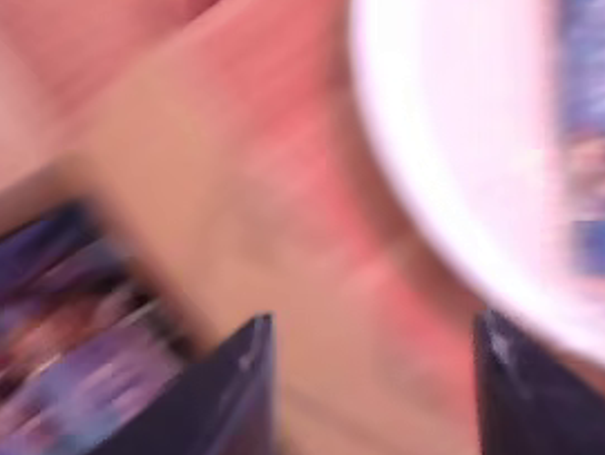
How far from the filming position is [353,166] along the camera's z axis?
311mm

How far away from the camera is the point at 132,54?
31.2 cm

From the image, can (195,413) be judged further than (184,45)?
No

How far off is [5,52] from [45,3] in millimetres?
20

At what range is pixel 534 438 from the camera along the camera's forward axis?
0.101 m

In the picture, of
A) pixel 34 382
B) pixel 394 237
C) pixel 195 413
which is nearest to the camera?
pixel 195 413

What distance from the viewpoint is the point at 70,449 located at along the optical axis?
0.838ft

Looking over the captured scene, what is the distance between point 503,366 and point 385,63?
0.184 metres

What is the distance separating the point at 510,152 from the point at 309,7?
79mm

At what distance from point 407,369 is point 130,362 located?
0.291 ft

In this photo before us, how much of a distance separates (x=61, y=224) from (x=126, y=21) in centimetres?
8.1

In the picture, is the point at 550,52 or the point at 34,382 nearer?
the point at 34,382

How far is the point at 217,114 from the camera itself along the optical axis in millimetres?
311

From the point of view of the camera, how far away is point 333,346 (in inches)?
11.97

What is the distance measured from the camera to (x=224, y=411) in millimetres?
106

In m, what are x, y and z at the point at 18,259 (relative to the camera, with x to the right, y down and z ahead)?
(-0.071, 0.008, 0.259)

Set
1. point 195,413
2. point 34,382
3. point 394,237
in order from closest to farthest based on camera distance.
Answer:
point 195,413, point 34,382, point 394,237

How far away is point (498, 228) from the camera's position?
285mm

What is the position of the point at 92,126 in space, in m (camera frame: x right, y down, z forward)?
(-0.064, -0.031, 0.309)

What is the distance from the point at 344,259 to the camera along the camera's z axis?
30.8 centimetres

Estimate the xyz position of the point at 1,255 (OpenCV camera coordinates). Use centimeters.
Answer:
(-7.6, 0.7, 25.9)

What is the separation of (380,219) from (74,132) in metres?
0.097
